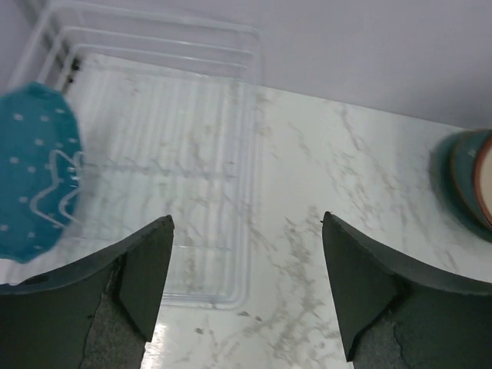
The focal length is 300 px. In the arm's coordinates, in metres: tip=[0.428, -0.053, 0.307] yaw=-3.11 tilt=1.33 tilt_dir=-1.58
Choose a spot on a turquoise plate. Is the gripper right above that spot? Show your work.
Turquoise plate: at (34, 169)
Spot straight below the gripper: (217, 291)
Gap right in the picture ≈ -0.217 m
Gap up in the picture ≈ 0.116 m
Picture right, in the arm's axes = (cos(yaw), sin(yaw)) = (cos(-3.11), sin(-3.11)) = (-1.000, -0.032)
Picture up, in the arm's axes = (-sin(yaw), cos(yaw)) = (0.032, -1.000)
Move = gap right · picture right + gap up · picture up = -0.217 · (-1.000, -0.032) + 0.116 · (0.032, -1.000) = (0.221, -0.109) m
Target = tip + move = (0.428, -0.053) + (0.221, -0.109) = (0.649, -0.162) m
Distance to move = √(0.221² + (-0.109)²) = 0.246 m
Lined up (within 0.02 m)? 0.246 ≥ 0.02, so no
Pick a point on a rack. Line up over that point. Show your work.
Rack: at (246, 154)
Spot straight below the gripper: (217, 291)
Gap right in the picture ≈ 0.038 m
Gap up in the picture ≈ 0.216 m
Picture right, in the arm's axes = (cos(yaw), sin(yaw)) = (cos(-3.11), sin(-3.11)) = (-1.000, -0.032)
Picture up, in the arm's axes = (-sin(yaw), cos(yaw)) = (0.032, -1.000)
Move = gap right · picture right + gap up · picture up = 0.038 · (-1.000, -0.032) + 0.216 · (0.032, -1.000) = (-0.031, -0.217) m
Target = tip + move = (0.428, -0.053) + (-0.031, -0.217) = (0.397, -0.270) m
Distance to move = √((-0.031)² + (-0.217)²) = 0.219 m
Already lined up (within 0.02 m)? 0.219 ≥ 0.02, so no
